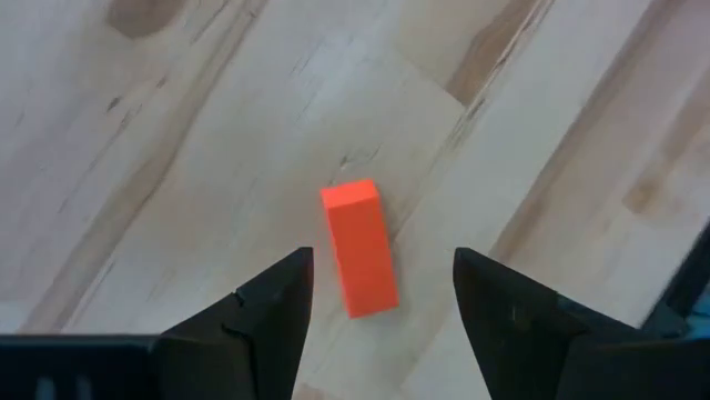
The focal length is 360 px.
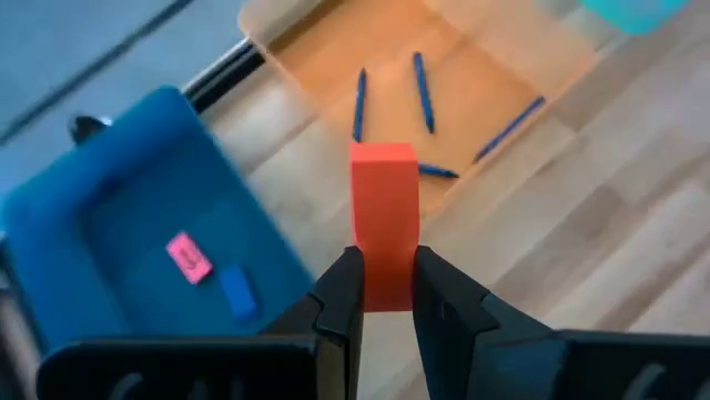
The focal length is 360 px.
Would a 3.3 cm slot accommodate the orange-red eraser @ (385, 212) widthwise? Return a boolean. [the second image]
True

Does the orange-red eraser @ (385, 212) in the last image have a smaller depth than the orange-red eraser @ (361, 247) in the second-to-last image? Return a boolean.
True

